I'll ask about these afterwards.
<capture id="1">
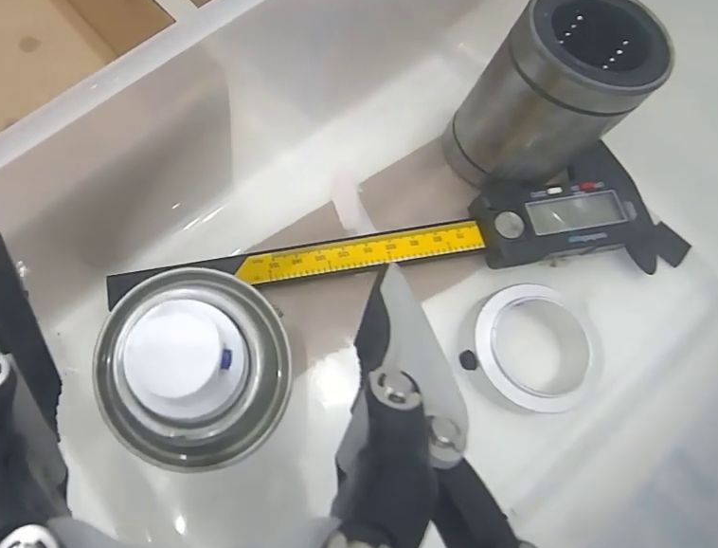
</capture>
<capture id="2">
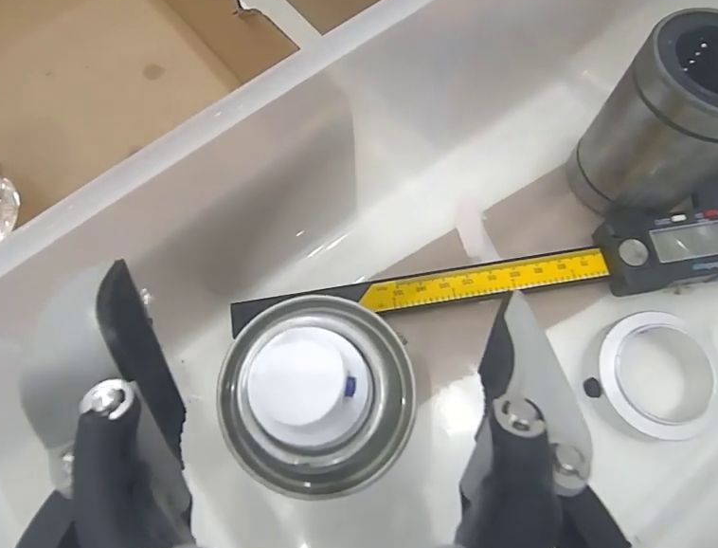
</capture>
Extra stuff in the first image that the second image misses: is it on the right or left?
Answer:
right
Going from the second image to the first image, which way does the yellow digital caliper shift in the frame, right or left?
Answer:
left
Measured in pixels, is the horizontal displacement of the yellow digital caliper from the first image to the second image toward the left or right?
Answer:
right
